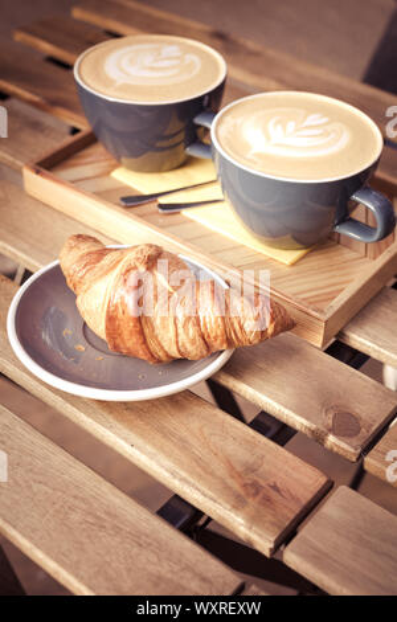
1. Depth estimate for the second cappuccino cup at <148, 95>, please.
31.9in
2. What is the depth value of the spot at pixel <72, 257>?
27.7in
3. How far is the grey ceramic cup at <147, 125> from me, looking through this camera?
31.9in
4. What's the difference between how far the spot at pixel <215, 70> is and how far the white ceramic plate at <89, 354> is from the camera?
5.7in
5. closer one? the spot at pixel <101, 189> / the spot at pixel <196, 373>
the spot at pixel <196, 373>
6. How far does the camera sit from the croissant?
26.3in
7. Please estimate how far the grey ceramic cup at <147, 125> lies from the croissant at <160, 303>.
7.6in
8. The second cappuccino cup at <148, 95> from the white ceramic plate at <89, 354>, distance?
8.5in
